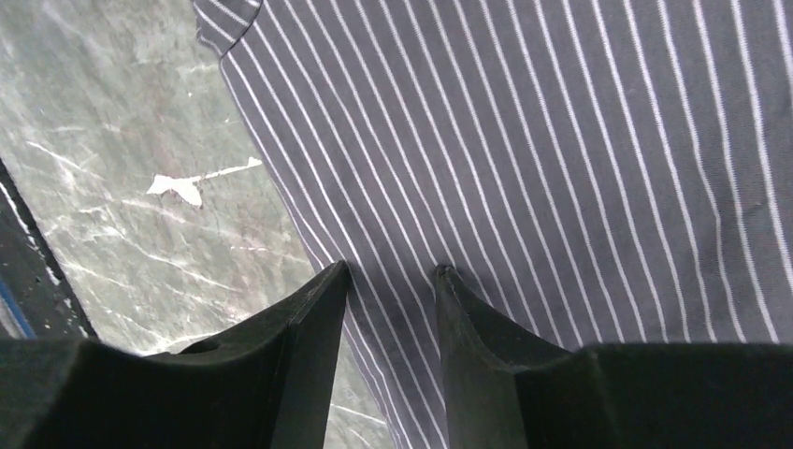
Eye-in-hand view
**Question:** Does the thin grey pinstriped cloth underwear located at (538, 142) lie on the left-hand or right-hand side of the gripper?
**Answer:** right

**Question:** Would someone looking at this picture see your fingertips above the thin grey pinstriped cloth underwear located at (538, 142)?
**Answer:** no

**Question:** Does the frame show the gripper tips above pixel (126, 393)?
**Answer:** yes

